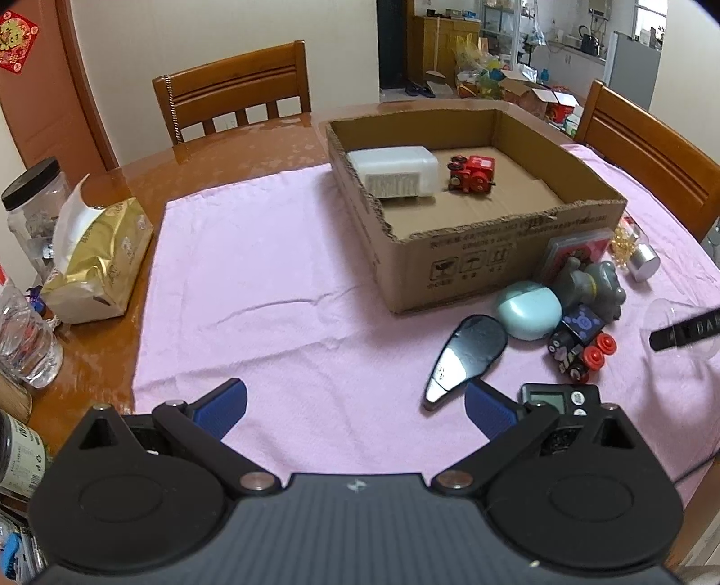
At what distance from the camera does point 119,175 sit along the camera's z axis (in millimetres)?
485

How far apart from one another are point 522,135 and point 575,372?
0.317 m

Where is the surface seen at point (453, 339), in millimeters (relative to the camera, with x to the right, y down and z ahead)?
(68, 25, 227)

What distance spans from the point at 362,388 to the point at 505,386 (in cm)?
10.1

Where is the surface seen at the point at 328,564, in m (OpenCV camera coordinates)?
(-0.004, 0.039, 0.039)

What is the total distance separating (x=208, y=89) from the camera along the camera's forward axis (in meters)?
0.635

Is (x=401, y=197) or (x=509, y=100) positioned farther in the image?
(x=509, y=100)

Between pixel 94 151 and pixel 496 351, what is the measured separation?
2.225 meters

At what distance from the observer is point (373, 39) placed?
62.00 inches

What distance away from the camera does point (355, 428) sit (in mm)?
202

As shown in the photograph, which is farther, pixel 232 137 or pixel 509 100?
pixel 509 100

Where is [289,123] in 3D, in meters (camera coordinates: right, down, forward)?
(-0.120, -0.321, 0.535)

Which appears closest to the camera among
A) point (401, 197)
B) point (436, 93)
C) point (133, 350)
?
point (133, 350)

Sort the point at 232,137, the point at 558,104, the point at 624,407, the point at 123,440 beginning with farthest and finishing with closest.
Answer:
1. the point at 558,104
2. the point at 232,137
3. the point at 624,407
4. the point at 123,440

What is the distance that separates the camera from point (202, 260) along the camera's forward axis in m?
0.307

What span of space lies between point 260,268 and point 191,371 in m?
0.113

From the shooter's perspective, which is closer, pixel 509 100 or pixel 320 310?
pixel 320 310

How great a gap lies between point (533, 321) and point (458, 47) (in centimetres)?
392.5

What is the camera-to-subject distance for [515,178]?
14.23 inches

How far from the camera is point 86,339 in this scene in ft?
0.830

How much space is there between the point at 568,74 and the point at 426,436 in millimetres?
4986

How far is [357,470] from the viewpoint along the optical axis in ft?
0.604

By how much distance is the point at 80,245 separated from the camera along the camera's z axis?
0.243 metres
